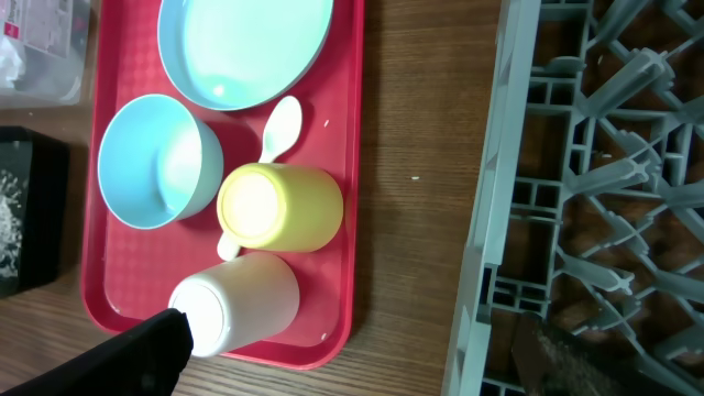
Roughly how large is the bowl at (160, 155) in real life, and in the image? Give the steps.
Actual size ≈ 11.3 cm
Opposite edges: (112, 121), (200, 209)
Size in the image = √((200 − 112)² + (209 − 121)²) = 124 px
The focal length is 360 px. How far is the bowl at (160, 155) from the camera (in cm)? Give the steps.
Distance = focal length × actual size ÷ size in the image = 360 × 11.3 ÷ 124 = 32.8 cm
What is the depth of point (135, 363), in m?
0.073
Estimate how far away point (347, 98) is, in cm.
30.5
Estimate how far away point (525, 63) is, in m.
0.169
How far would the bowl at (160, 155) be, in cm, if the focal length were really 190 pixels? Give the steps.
Distance = focal length × actual size ÷ size in the image = 190 × 11.3 ÷ 124 = 17.3 cm
